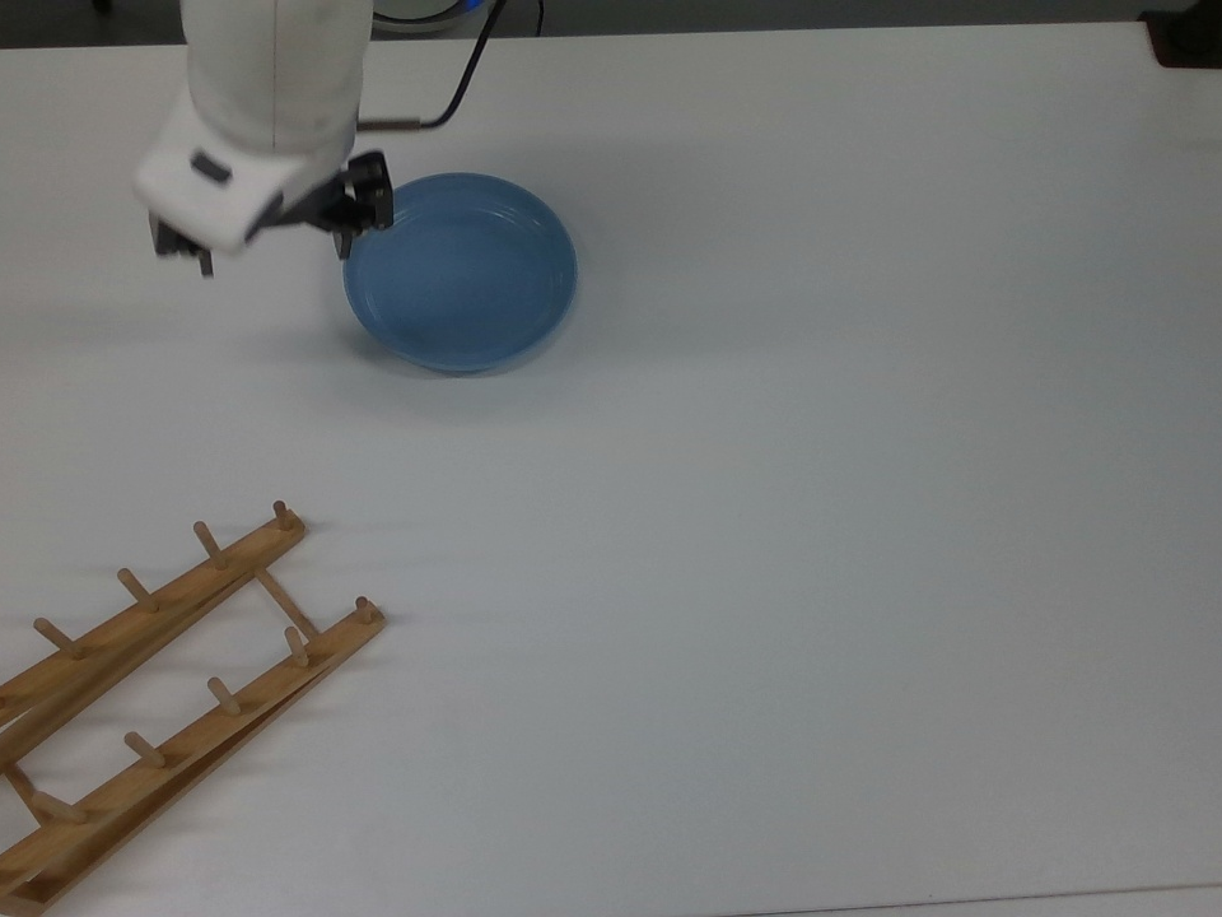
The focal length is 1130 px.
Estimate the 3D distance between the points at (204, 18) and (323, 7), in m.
0.055
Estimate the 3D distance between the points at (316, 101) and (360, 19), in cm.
5.1
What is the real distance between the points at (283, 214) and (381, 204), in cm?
9.2
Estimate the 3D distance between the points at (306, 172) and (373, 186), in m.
0.118
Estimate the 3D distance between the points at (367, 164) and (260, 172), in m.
0.140
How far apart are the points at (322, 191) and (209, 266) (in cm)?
14.3
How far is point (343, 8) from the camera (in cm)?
48.7
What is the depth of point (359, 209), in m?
0.754
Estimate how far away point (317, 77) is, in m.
0.519
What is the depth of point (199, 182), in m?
0.578
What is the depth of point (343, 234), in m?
0.763
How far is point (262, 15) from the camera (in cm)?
47.6
